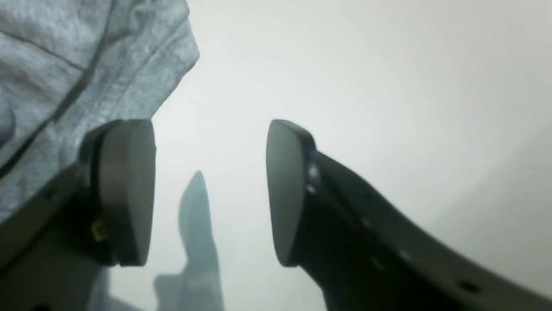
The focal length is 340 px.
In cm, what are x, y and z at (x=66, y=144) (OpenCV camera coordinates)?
(-10.0, -0.5, 15.2)

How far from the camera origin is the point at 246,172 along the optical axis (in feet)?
0.651

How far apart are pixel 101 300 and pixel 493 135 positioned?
28.7 centimetres

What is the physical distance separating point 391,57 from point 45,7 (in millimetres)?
201

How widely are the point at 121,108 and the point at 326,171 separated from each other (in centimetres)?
12.5

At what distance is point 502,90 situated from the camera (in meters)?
0.279

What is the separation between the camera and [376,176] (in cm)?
23.3

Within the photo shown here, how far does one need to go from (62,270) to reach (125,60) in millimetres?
124

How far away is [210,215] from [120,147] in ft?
0.383

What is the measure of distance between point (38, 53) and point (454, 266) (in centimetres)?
15.8

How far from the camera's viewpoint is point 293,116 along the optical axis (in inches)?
8.24

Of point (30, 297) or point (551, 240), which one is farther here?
point (551, 240)

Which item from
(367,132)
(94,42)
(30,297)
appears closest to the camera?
(30,297)

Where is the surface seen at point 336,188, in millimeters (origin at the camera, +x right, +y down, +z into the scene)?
(13, 7, 78)

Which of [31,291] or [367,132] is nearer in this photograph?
[31,291]

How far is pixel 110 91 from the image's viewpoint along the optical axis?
0.534 ft

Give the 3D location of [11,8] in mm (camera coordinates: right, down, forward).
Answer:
(-105, -59, 124)

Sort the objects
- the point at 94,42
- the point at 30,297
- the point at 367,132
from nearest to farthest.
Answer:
the point at 30,297 → the point at 94,42 → the point at 367,132

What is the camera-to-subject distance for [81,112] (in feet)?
0.512

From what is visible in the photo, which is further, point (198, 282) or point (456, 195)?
point (456, 195)

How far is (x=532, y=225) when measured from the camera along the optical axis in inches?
11.58

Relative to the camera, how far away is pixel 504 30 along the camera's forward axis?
0.279 m

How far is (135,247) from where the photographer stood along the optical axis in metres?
0.084
